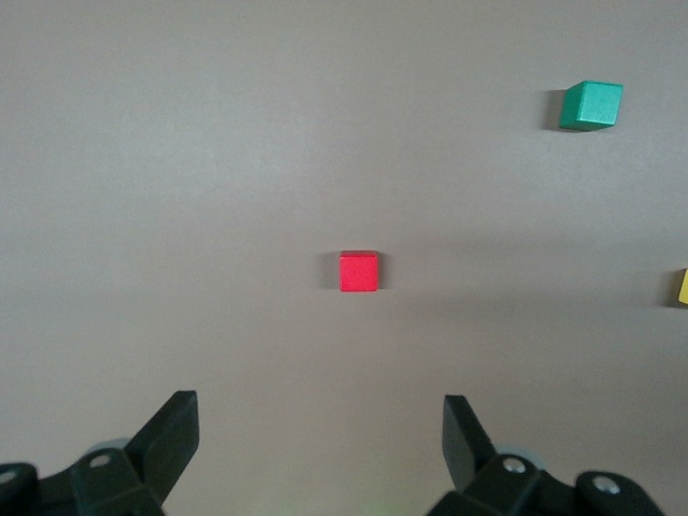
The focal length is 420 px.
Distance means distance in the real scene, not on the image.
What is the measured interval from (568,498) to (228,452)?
0.666 metres

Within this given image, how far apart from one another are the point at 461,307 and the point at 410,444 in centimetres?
23.4

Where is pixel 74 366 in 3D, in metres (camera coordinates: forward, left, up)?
(0.651, 0.430, -0.163)

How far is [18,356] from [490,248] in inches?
29.33

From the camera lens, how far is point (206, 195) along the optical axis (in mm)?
599

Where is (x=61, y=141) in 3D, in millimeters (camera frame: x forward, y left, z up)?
(593, 410, 174)

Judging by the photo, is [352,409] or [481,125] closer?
[481,125]

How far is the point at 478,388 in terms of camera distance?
63.3 cm

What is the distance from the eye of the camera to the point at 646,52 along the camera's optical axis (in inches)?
21.48

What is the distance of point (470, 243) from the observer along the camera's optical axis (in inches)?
23.51

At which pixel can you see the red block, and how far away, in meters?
[360, 272], 0.560 meters

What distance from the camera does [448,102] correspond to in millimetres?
566

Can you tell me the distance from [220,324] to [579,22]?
25.60 inches

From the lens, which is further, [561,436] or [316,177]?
[561,436]

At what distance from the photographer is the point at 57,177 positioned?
602 millimetres

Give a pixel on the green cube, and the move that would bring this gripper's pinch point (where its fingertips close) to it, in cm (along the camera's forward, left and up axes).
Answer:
(590, 105), offset (35.1, -31.4, 25.8)

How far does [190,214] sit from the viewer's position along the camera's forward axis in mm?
605

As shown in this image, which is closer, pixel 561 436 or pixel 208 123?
pixel 208 123

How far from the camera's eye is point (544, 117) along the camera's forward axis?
56.4cm
